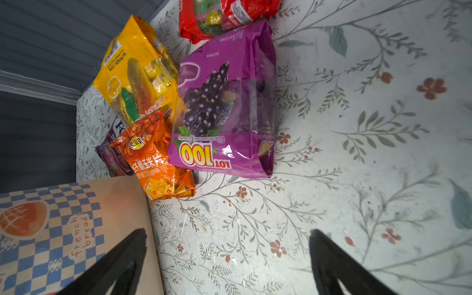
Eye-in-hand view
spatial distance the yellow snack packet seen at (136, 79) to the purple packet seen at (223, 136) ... 0.203 meters
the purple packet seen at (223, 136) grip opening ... 0.112 meters
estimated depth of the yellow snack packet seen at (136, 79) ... 0.275 meters
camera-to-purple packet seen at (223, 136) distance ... 0.169 meters
